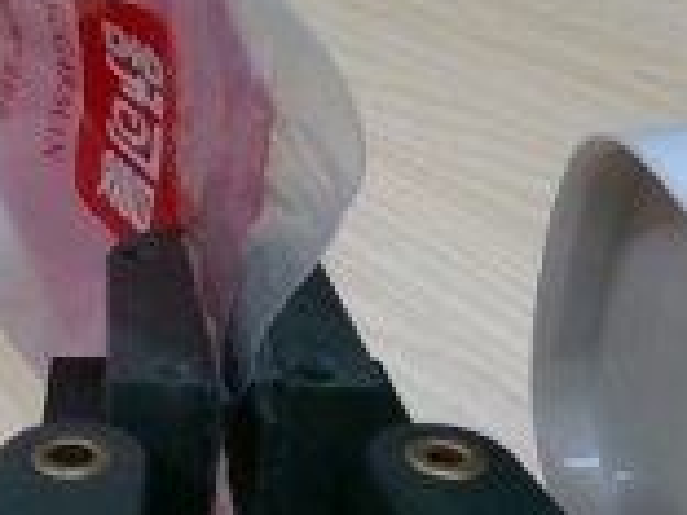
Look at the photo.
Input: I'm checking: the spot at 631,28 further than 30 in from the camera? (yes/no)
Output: no
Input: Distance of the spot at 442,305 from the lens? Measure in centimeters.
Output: 34.5
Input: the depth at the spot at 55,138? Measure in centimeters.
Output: 12.1
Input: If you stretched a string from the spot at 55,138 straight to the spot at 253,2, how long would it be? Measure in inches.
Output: 1.9
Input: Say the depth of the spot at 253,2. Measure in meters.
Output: 0.085
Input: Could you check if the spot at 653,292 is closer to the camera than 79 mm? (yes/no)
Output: no
